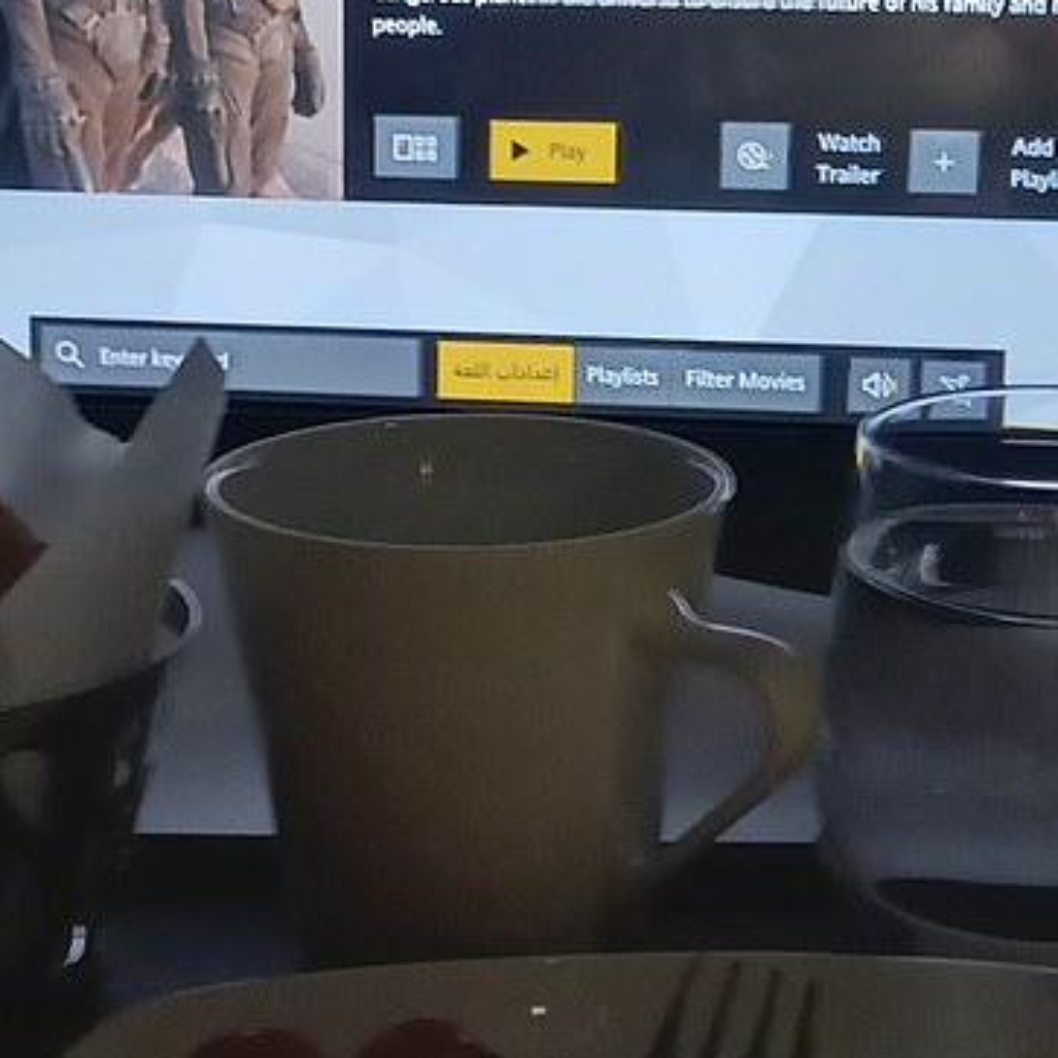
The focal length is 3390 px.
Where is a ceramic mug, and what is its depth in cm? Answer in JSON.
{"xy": [485, 668], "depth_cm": 55.1}
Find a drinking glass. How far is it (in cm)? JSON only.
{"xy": [1050, 680], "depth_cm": 55.4}
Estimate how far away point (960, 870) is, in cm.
56.9
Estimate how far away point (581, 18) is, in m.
0.535
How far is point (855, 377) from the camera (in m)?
0.562
